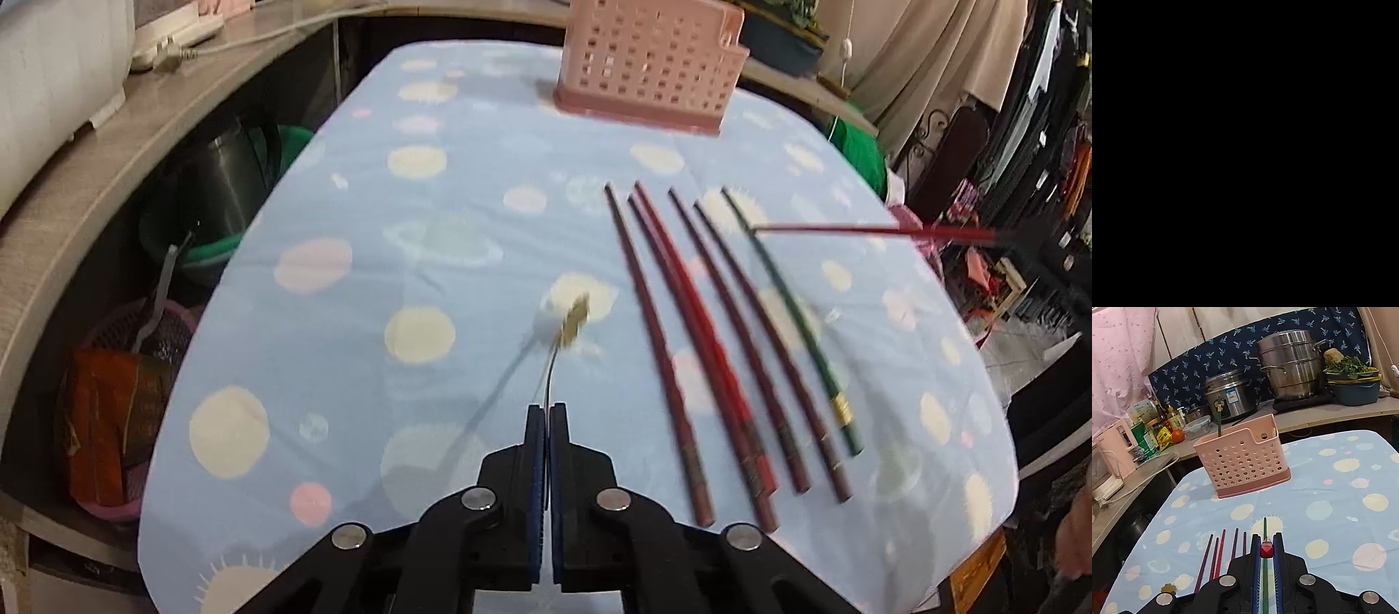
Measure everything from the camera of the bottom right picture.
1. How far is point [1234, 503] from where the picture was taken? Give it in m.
0.453 meters.
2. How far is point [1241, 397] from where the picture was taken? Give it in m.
1.022 meters.
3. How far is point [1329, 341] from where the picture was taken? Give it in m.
0.989 meters.
